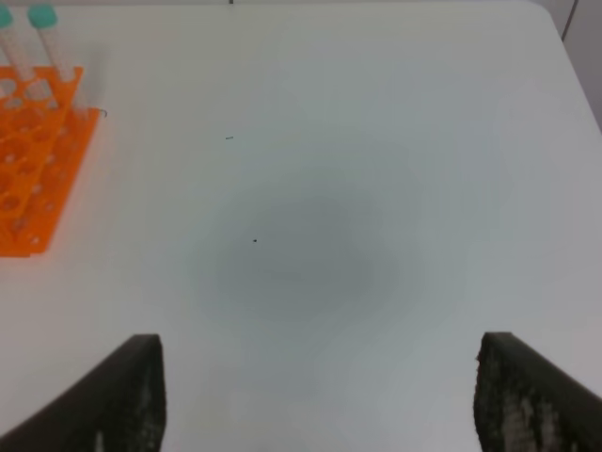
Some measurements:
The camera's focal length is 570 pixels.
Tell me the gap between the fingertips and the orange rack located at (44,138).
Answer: About 0.422 m from the orange rack.
